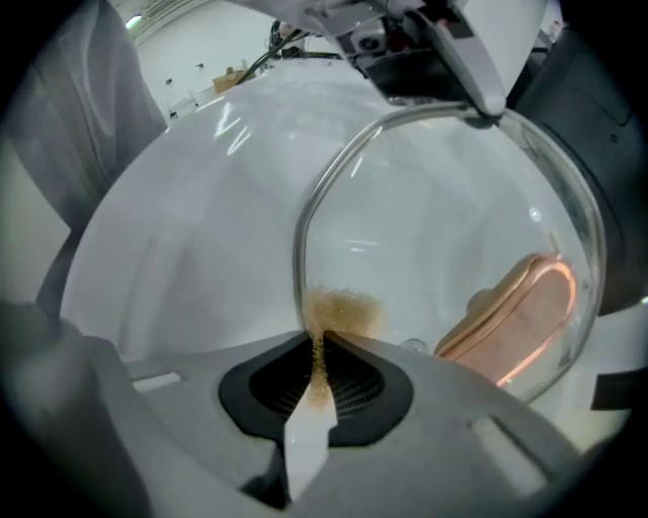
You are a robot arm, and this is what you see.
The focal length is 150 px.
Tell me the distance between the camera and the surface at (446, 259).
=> 196 millimeters
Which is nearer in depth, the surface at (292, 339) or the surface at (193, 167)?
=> the surface at (292, 339)
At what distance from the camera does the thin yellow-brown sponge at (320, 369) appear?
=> 97 millimeters
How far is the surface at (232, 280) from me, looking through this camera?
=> 159 millimeters
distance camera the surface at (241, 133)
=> 169 millimeters
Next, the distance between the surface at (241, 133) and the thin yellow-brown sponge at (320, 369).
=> 292 millimeters
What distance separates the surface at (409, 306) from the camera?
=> 190 millimeters
